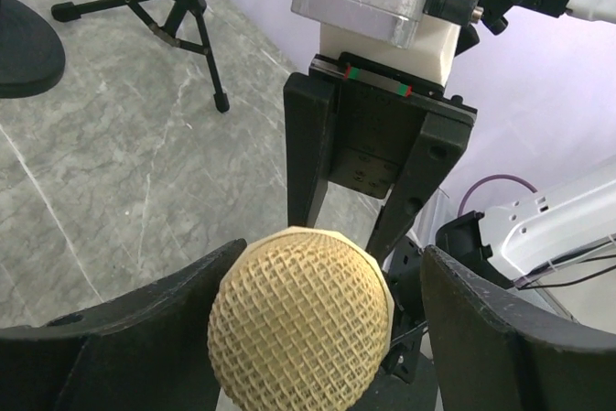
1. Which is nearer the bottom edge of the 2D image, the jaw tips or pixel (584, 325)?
Pixel (584, 325) is nearer the bottom of the 2D image than the jaw tips.
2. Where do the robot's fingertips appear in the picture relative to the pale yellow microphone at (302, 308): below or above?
The robot's fingertips appear above the pale yellow microphone at (302, 308) in the picture.
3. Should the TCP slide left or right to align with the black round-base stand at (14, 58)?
For the black round-base stand at (14, 58), it's left.
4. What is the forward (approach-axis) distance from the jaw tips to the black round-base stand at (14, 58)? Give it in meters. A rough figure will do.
0.21 meters along the approach axis.
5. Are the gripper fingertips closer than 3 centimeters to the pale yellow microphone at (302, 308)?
No.
